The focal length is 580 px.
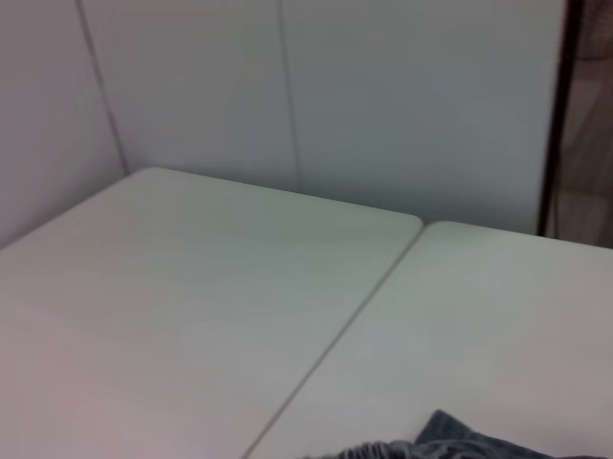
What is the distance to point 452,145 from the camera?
2.675 feet

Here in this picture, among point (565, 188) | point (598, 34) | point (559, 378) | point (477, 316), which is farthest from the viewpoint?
point (598, 34)

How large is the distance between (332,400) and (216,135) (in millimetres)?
576

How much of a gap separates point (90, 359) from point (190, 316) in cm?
12.3

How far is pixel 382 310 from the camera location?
2.273 feet

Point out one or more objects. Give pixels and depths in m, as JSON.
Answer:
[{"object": "denim", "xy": [451, 442], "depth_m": 0.508}, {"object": "pale panelled wall", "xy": [382, 95], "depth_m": 0.826}]

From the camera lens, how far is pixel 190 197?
100.8 cm

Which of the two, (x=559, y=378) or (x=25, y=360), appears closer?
(x=559, y=378)

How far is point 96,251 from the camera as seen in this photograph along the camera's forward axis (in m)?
0.89

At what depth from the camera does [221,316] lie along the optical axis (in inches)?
28.28

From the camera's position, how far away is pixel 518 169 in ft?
2.59

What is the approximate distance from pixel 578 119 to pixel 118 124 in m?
2.10

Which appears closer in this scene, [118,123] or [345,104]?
[345,104]

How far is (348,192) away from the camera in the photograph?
94.6 centimetres

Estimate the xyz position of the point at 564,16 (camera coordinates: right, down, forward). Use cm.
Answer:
(30.1, -24.6, 67.1)

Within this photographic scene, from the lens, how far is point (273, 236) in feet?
2.83

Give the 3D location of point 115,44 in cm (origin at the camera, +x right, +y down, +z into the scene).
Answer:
(-31.3, -32.0, 100.1)

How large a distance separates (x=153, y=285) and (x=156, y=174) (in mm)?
369
